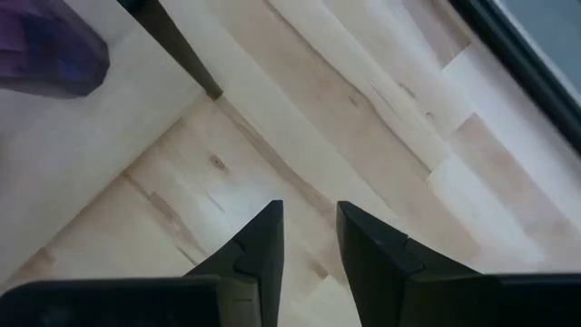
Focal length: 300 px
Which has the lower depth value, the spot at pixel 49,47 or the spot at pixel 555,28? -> The spot at pixel 49,47.
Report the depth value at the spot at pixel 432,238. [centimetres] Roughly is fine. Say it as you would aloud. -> Thirty centimetres.
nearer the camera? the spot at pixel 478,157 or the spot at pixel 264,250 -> The spot at pixel 264,250.
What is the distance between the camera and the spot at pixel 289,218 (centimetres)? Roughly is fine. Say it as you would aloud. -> Twenty-nine centimetres.
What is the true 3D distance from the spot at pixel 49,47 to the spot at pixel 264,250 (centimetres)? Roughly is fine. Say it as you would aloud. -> Nineteen centimetres.
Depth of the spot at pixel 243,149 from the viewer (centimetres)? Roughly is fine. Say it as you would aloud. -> Twenty-eight centimetres.
